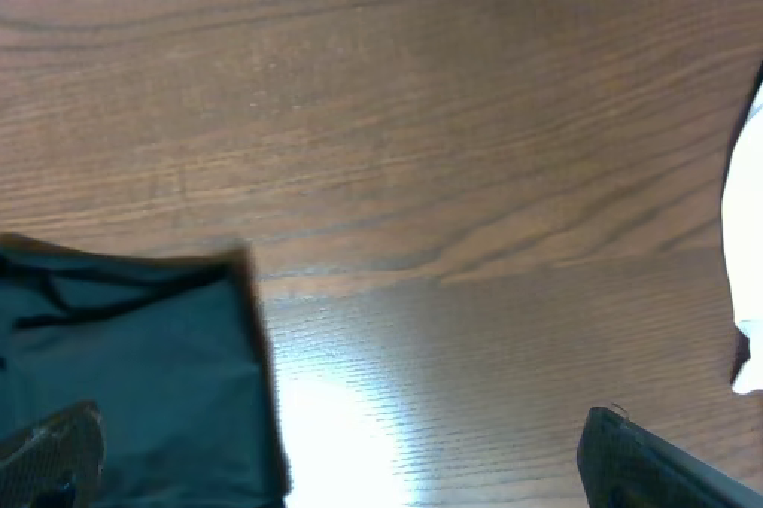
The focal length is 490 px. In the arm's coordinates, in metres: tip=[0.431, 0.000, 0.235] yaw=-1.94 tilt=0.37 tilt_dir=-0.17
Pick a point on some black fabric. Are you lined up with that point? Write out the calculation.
Black fabric: pixel (58, 328)
Spot straight below the gripper: (368, 292)
Offset right in the picture ≈ -0.225 m
Offset up in the picture ≈ -0.030 m
Picture right, in the arm's axes = (cos(yaw), sin(yaw)) = (cos(-1.94), sin(-1.94)) = (-0.361, -0.933)
Picture up, in the arm's axes = (-sin(yaw), cos(yaw)) = (0.933, -0.361)
Move = offset right × picture right + offset up × picture up = -0.225 × (-0.361, -0.933) + (-0.030) × (0.933, -0.361) = (0.053, 0.221) m
New position = tip + move = (0.431, 0.000) + (0.053, 0.221) = (0.484, 0.221) m
Length of the move = √(0.053² + 0.221²) = 0.227 m
Lined up (within 0.02 m)? 0.227 ≥ 0.02, so no
